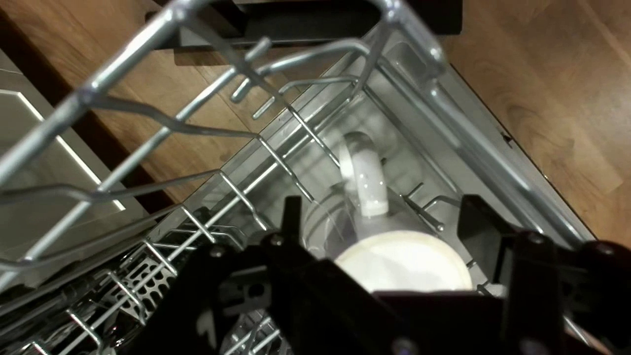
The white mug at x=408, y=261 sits 7 inches from the camera.
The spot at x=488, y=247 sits 6 inches from the camera.
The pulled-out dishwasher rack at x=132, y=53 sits 4 inches from the camera.
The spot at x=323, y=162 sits 26 inches from the camera.
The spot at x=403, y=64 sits 25 inches from the camera.
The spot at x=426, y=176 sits 26 inches from the camera.
